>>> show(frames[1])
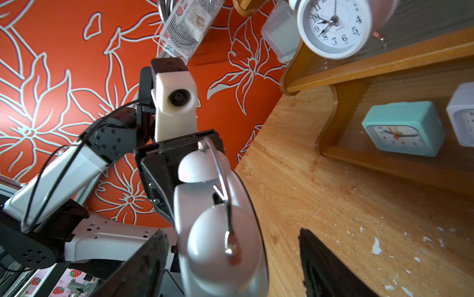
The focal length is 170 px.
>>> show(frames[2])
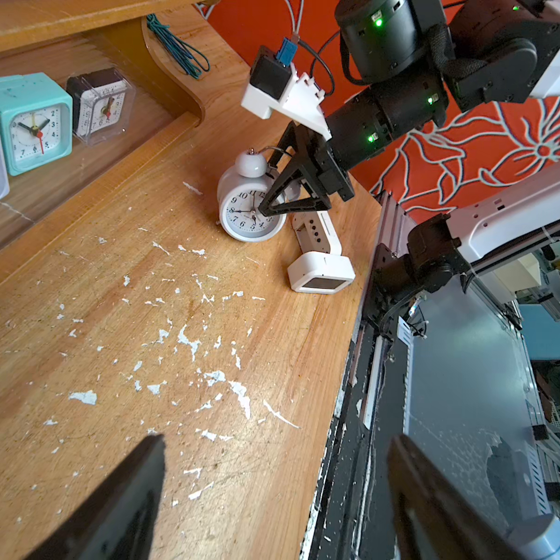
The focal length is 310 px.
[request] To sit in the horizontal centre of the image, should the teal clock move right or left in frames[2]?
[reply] right
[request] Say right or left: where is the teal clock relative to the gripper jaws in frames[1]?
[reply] right
